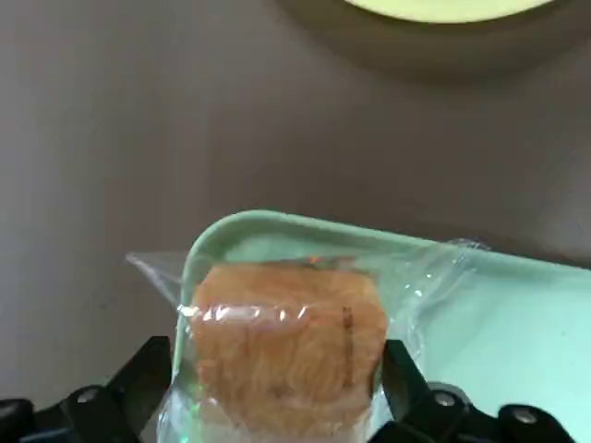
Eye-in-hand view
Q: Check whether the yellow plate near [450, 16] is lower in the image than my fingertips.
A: no
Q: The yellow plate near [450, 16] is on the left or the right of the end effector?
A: right
